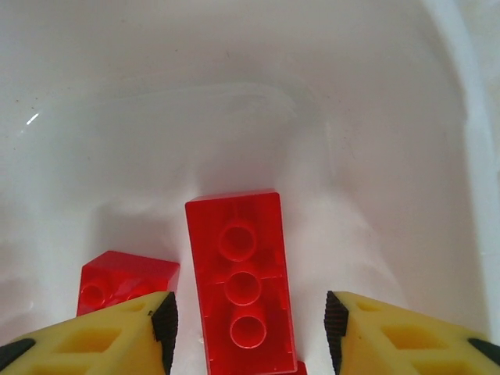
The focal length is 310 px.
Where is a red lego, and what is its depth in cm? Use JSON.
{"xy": [235, 230], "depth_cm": 10.5}
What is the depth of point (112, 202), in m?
0.125
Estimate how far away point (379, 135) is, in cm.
12.4
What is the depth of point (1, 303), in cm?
12.1
